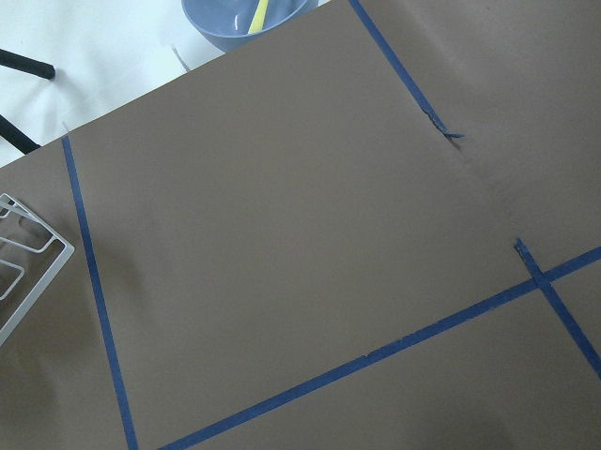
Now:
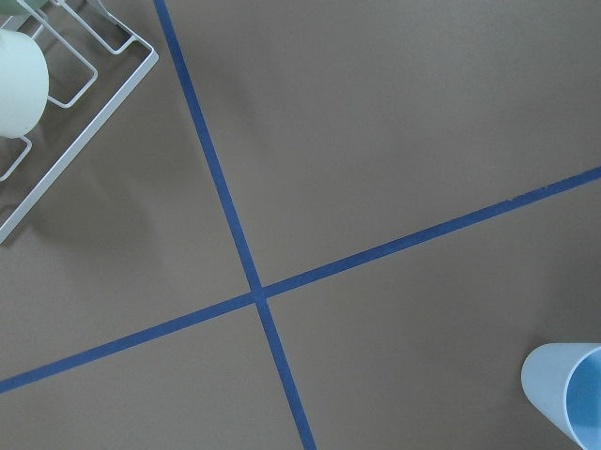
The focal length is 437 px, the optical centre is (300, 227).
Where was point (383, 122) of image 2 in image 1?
[249, 288]
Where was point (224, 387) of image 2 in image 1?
out of view
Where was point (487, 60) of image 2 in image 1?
[339, 223]
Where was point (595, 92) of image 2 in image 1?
[443, 241]
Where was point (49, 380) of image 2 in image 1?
out of view
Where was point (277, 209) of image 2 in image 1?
[157, 377]
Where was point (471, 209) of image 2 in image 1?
[329, 367]
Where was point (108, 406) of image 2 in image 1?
out of view
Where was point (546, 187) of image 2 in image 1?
[400, 340]
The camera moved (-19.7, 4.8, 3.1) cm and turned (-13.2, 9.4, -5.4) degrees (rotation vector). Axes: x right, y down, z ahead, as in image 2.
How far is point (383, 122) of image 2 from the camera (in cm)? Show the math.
In image 1: (249, 288)
Lens distortion: small
Corrected for the turn = (249, 288) rotated by (13.2, -9.4, 5.4) degrees = (173, 178)
Disparity in x = 173 - 383 = -210 px
Pixels from centre = 173 - 300 = -127 px
Depth = (focal length × move right - pixels from centre × move ahead) / disparity = (437 × (-19.7) - (-127) × 3.1) / (-210) = (-8608.9 - (-393.7)) / (-210) = -8215.2 / (-210) = 39.1 cm
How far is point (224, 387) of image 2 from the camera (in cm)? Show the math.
In image 1: out of view, so can't triangulate
Depth by eye ≈ 36.9 cm
